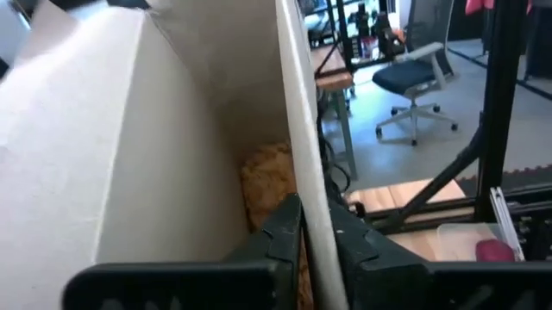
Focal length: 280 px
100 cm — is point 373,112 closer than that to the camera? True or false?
False
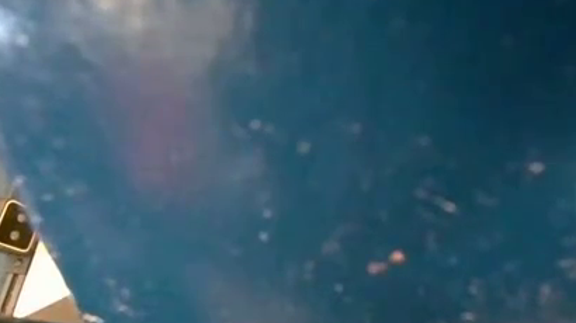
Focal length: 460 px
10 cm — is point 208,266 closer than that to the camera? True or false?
True
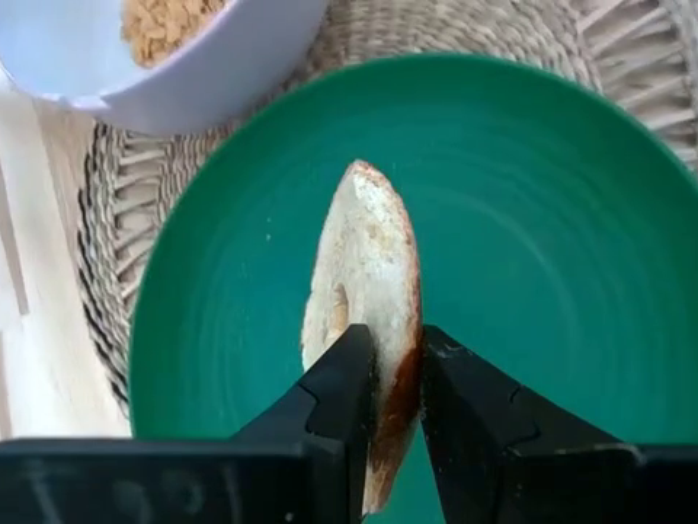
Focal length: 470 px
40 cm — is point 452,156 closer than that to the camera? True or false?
True
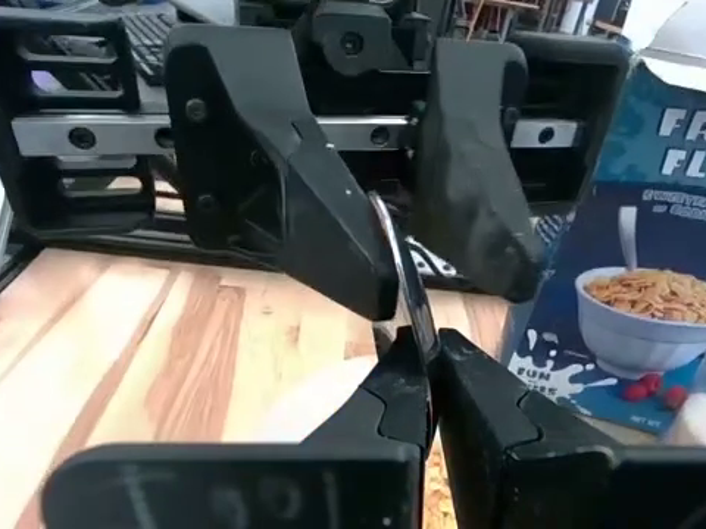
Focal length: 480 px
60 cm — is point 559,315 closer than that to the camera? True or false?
True
